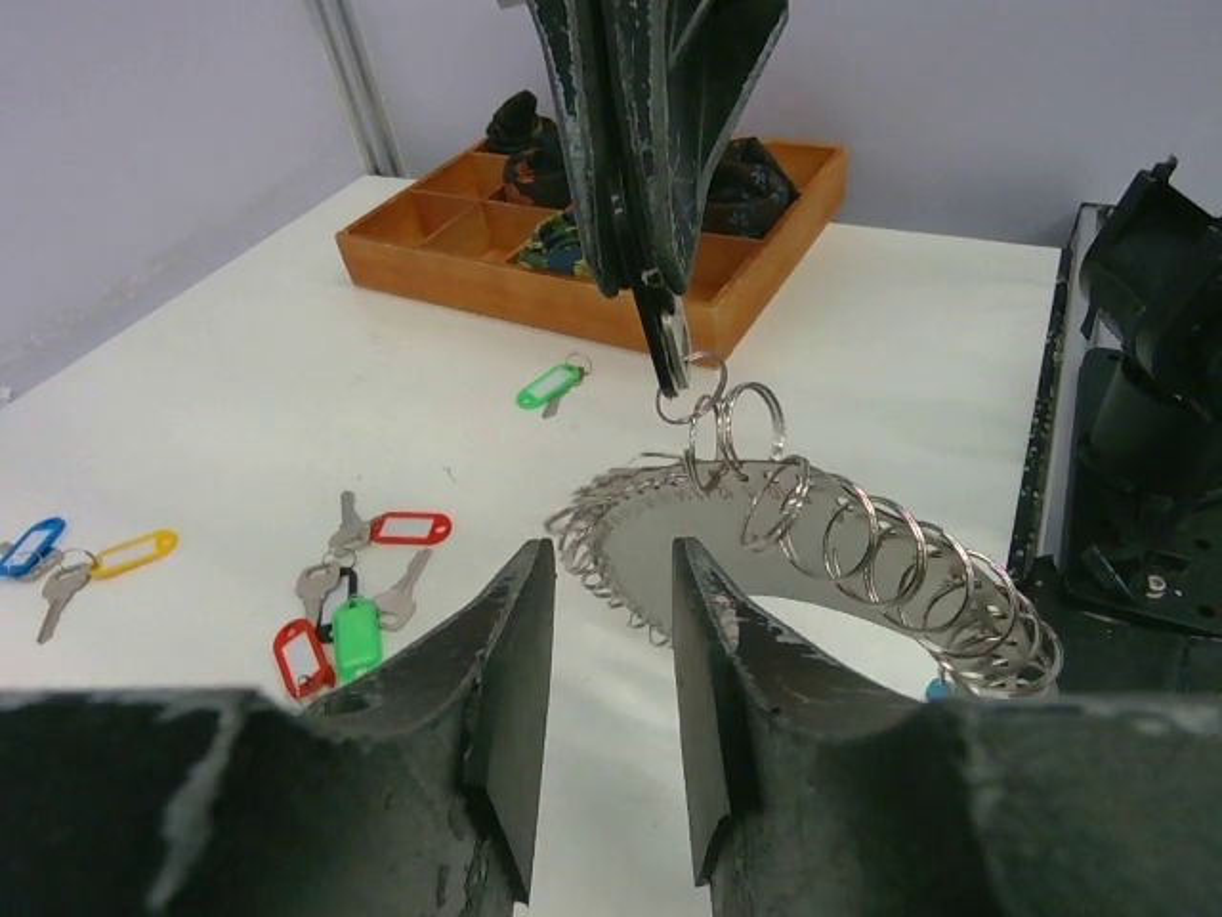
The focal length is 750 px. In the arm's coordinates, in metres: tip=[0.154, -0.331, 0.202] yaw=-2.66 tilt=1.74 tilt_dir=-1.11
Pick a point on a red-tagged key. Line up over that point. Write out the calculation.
Red-tagged key: at (426, 530)
Spot straight below the gripper: (684, 896)
Gap right in the picture ≈ -0.132 m
Gap up in the picture ≈ 0.194 m
Picture right, in the arm's axes = (cos(yaw), sin(yaw)) = (cos(-2.66), sin(-2.66)) = (-0.886, -0.463)
Picture up, in the arm's axes = (-sin(yaw), cos(yaw)) = (0.463, -0.886)
Move = gap right × picture right + gap up × picture up = -0.132 × (-0.886, -0.463) + 0.194 × (0.463, -0.886) = (0.207, -0.111) m
Target = tip + move = (0.154, -0.331) + (0.207, -0.111) = (0.361, -0.442) m
Distance to move = √(0.207² + (-0.111)²) = 0.235 m
Lined up already (within 0.02 m)? 0.235 ≥ 0.02, so no
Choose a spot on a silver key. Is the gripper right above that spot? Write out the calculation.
Silver key: at (396, 602)
Spot straight below the gripper: (684, 896)
Gap right in the picture ≈ -0.139 m
Gap up in the picture ≈ 0.144 m
Picture right, in the arm's axes = (cos(yaw), sin(yaw)) = (cos(-2.66), sin(-2.66)) = (-0.886, -0.463)
Picture up, in the arm's axes = (-sin(yaw), cos(yaw)) = (0.463, -0.886)
Move = gap right × picture right + gap up × picture up = -0.139 × (-0.886, -0.463) + 0.144 × (0.463, -0.886) = (0.190, -0.063) m
Target = tip + move = (0.154, -0.331) + (0.190, -0.063) = (0.344, -0.394) m
Distance to move = √(0.190² + (-0.063)²) = 0.200 m
Lined up (within 0.02 m)? 0.200 ≥ 0.02, so no
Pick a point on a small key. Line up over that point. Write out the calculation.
Small key: at (319, 581)
Spot straight below the gripper: (684, 896)
Gap right in the picture ≈ -0.185 m
Gap up in the picture ≈ 0.161 m
Picture right, in the arm's axes = (cos(yaw), sin(yaw)) = (cos(-2.66), sin(-2.66)) = (-0.886, -0.463)
Picture up, in the arm's axes = (-sin(yaw), cos(yaw)) = (0.463, -0.886)
Move = gap right × picture right + gap up × picture up = -0.185 × (-0.886, -0.463) + 0.161 × (0.463, -0.886) = (0.238, -0.057) m
Target = tip + move = (0.154, -0.331) + (0.238, -0.057) = (0.392, -0.388) m
Distance to move = √(0.238² + (-0.057)²) = 0.245 m
Lined up already (within 0.02 m)? 0.245 ≥ 0.02, so no
